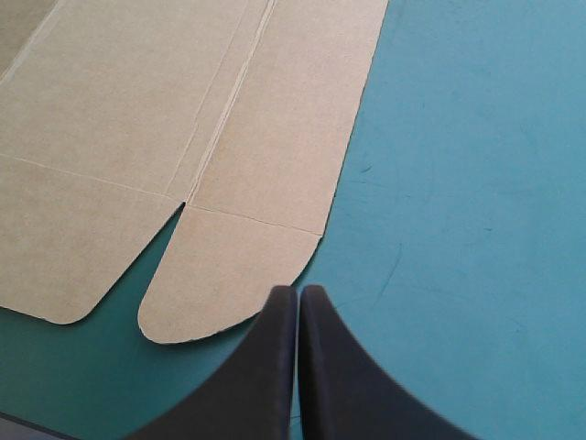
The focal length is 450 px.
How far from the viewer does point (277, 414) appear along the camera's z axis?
0.07 m

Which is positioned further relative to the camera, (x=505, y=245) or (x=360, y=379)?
(x=505, y=245)

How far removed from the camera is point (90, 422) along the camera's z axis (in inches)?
9.82

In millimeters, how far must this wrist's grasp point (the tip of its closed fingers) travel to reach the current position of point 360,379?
47

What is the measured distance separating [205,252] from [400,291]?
4.92 inches

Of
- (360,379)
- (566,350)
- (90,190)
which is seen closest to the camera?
(360,379)

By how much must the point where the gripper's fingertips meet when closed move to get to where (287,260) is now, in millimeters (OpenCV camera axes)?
(-4, 7, 165)

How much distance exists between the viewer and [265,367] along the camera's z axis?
8.0cm

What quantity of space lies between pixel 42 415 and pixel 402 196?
25.1 cm

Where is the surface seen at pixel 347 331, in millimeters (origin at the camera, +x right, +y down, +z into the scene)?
(12, 28, 95)

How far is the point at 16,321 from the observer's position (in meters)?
0.28

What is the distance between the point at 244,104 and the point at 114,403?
0.717 ft

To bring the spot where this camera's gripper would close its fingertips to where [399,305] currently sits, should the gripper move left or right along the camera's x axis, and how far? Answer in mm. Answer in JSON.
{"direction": "right", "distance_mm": 63}

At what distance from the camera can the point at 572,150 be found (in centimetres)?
31.9

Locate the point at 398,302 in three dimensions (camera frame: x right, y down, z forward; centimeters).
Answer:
(6.4, 6.3, 27.3)

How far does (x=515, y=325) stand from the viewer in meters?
0.27

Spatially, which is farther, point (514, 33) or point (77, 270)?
point (514, 33)

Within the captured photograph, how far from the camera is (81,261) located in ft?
0.96

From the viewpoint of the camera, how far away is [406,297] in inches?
10.82

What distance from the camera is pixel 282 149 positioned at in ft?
1.08

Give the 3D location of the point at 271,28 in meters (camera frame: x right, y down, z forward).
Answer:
(-0.017, -0.144, 0.387)

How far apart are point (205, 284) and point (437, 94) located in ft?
0.73

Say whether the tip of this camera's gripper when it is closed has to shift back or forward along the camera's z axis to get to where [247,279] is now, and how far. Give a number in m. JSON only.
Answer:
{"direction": "forward", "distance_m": 0.161}

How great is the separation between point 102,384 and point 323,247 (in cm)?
15.1

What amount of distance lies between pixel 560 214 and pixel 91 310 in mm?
303

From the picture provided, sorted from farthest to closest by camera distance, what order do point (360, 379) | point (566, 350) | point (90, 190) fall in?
point (90, 190), point (566, 350), point (360, 379)

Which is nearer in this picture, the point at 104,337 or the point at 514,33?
the point at 104,337
